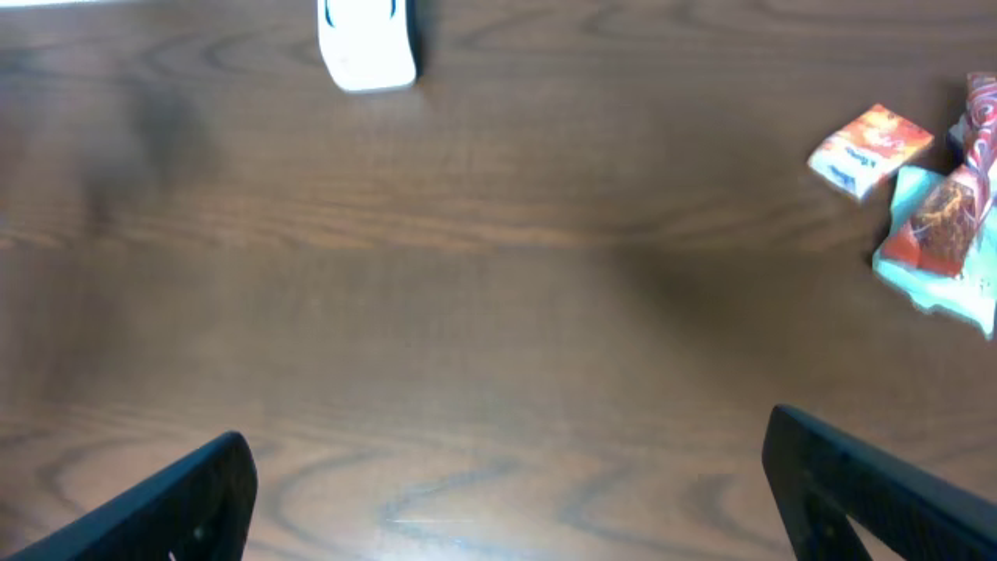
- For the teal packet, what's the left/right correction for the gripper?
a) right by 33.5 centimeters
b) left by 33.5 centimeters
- a
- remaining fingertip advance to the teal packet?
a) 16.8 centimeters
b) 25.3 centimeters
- b
